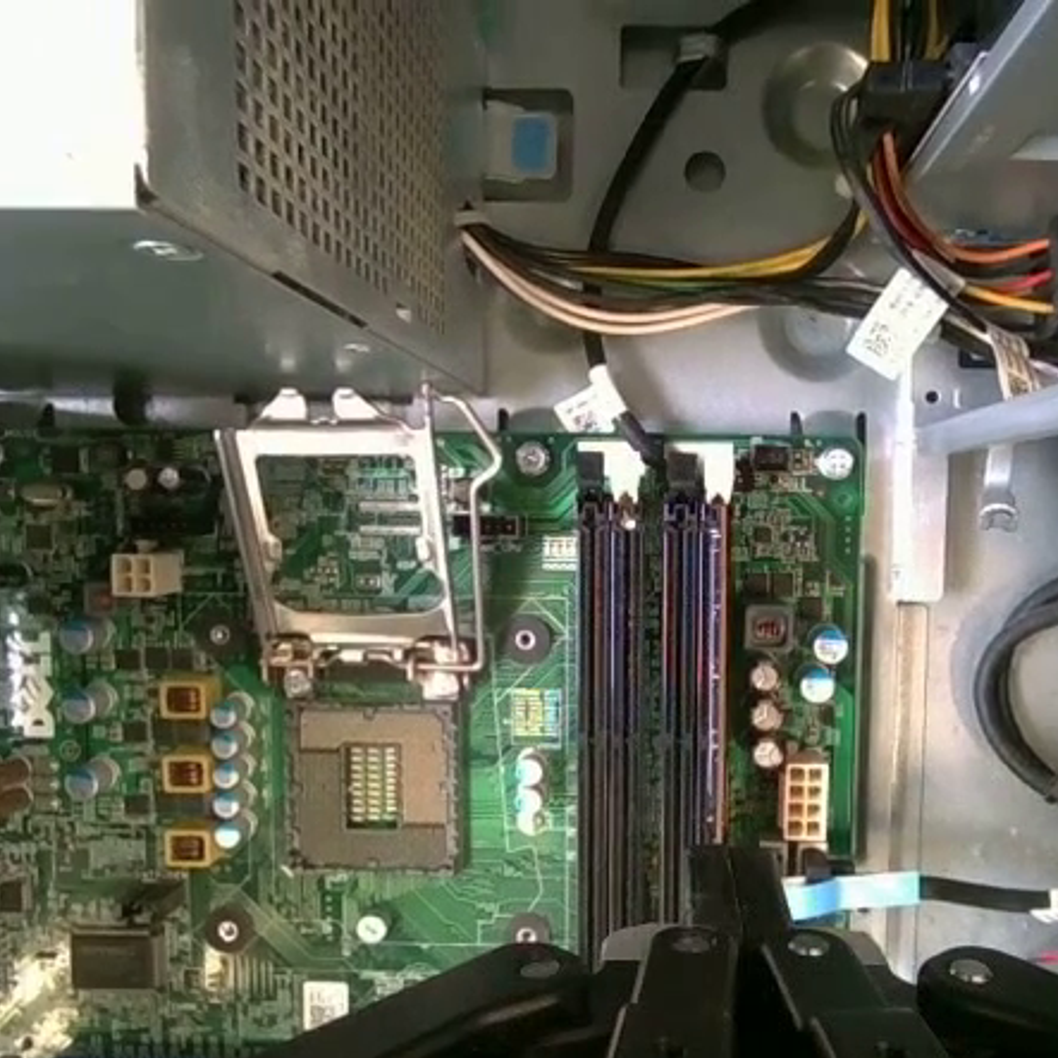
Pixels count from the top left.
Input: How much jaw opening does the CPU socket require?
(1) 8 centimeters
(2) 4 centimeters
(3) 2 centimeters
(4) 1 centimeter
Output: (2)
